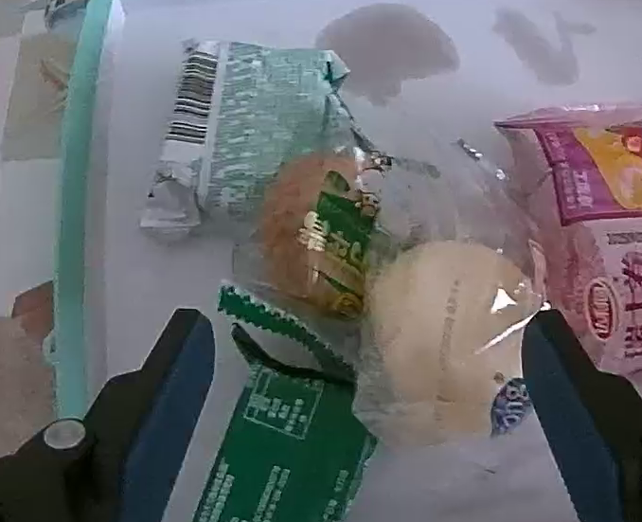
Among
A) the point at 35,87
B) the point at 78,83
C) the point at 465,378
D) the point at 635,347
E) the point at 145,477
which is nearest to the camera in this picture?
the point at 145,477

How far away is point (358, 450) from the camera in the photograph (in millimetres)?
163

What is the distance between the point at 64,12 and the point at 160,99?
0.071 metres

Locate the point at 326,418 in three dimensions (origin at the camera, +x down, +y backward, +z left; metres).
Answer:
(0.045, -0.163, -0.001)

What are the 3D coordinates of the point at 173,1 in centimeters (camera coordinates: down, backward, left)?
(-10.3, -21.4, 6.2)

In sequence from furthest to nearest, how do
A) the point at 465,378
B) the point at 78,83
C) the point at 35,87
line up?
the point at 35,87 → the point at 78,83 → the point at 465,378

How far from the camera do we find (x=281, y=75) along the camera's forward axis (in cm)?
18.6

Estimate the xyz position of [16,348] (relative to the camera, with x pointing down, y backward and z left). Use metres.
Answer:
(0.035, -0.193, 0.112)

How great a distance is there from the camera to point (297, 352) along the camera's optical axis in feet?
0.563

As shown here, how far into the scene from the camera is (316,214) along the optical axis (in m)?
0.157

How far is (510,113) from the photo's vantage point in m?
0.213

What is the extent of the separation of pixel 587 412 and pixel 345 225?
9.2 centimetres

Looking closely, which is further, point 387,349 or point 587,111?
point 587,111

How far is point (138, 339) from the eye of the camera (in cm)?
19.2

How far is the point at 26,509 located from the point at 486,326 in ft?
0.349

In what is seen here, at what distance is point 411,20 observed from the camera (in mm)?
221

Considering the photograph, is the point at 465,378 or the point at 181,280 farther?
the point at 181,280

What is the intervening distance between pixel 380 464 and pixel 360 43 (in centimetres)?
15.8

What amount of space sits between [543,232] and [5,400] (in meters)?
0.196

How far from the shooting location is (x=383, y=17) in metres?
0.221

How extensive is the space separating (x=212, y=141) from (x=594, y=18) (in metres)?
0.179

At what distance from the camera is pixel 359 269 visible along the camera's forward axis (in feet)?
0.531

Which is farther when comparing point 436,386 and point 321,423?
point 321,423
